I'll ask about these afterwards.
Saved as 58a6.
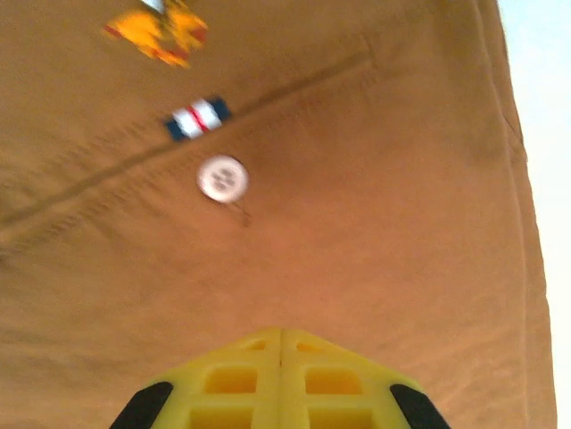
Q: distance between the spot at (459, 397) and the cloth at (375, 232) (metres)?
0.13 metres
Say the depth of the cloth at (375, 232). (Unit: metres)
0.16 metres
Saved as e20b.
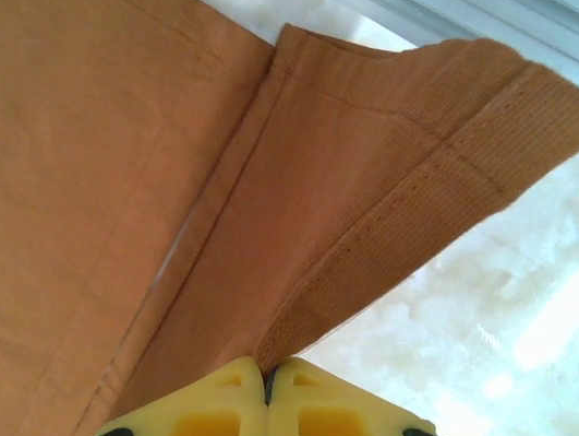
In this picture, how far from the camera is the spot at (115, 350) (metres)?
0.26 metres
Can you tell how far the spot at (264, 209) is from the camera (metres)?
0.22 metres
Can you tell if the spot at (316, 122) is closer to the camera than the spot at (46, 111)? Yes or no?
yes
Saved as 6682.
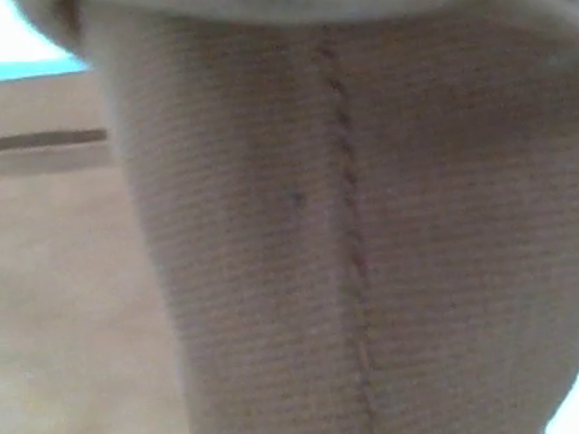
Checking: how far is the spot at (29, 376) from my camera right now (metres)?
0.36 metres
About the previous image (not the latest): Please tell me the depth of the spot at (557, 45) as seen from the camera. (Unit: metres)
0.19 metres
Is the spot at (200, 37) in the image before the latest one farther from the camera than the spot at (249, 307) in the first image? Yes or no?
yes
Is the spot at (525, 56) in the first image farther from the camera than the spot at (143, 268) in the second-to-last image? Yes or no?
no
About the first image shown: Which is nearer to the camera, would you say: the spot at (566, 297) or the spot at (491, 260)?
the spot at (491, 260)
